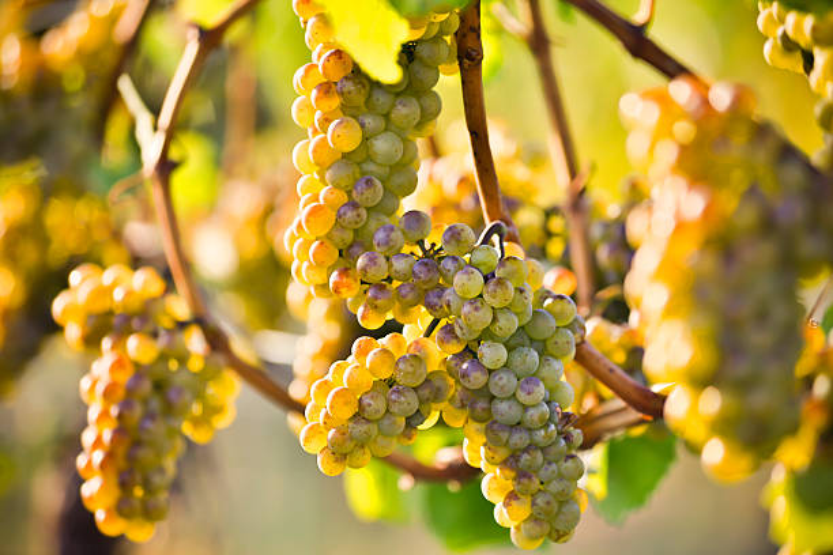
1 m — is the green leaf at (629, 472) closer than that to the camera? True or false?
true
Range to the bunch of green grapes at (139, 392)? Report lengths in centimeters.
59 cm
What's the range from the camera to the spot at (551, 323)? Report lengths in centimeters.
47 cm
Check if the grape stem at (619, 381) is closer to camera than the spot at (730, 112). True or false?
false
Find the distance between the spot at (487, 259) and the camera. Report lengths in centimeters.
47 cm
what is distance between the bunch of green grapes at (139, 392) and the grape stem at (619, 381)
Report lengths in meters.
0.23 m
